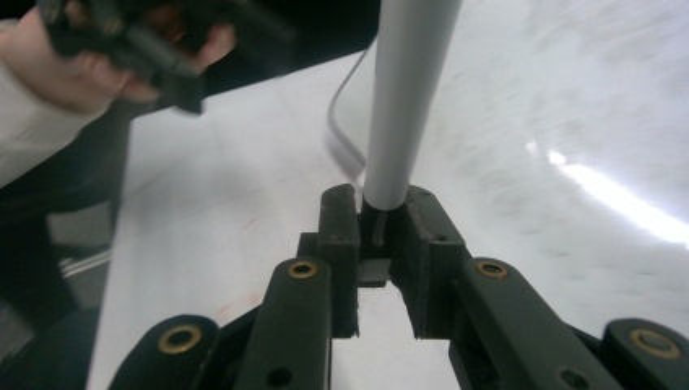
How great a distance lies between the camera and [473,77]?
0.766ft

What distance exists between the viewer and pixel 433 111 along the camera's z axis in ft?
0.819

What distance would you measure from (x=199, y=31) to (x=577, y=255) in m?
0.246

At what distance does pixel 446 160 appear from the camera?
0.229m

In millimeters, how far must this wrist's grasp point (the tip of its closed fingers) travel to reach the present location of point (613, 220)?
117

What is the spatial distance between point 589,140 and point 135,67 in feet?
0.767

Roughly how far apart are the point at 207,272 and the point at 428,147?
7.34 inches

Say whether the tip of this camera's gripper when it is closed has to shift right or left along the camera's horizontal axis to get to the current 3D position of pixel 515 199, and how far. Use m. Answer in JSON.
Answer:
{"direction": "right", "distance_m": 0.083}

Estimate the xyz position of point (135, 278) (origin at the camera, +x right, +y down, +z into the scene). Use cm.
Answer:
(-16.2, 6.6, 27.4)

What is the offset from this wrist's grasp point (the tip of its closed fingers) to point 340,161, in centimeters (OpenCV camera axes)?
(-1.2, -3.8, 23.2)

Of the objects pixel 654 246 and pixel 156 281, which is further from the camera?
pixel 156 281

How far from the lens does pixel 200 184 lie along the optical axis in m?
0.352

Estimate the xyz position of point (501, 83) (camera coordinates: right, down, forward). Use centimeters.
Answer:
(9.7, -6.8, 21.7)

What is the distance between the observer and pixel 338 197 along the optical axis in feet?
0.321

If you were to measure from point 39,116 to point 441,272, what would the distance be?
12.50 inches

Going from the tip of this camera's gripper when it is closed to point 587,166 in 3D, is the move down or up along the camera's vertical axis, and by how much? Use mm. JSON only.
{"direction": "up", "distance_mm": 20}

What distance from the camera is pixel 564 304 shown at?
0.156 m

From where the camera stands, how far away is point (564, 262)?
162 mm

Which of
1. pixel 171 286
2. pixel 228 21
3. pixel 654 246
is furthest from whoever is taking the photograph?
pixel 171 286

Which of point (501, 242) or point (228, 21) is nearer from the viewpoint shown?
point (501, 242)

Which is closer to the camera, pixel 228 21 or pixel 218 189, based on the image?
pixel 228 21

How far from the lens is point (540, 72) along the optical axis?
0.200 meters

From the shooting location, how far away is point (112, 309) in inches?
10.09

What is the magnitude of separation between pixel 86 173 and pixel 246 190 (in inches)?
7.73

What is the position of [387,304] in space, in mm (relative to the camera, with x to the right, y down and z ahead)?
(28, 69, 223)

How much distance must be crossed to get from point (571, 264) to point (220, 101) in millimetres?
455

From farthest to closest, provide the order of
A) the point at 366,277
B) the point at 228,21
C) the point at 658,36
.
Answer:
the point at 228,21 > the point at 658,36 > the point at 366,277
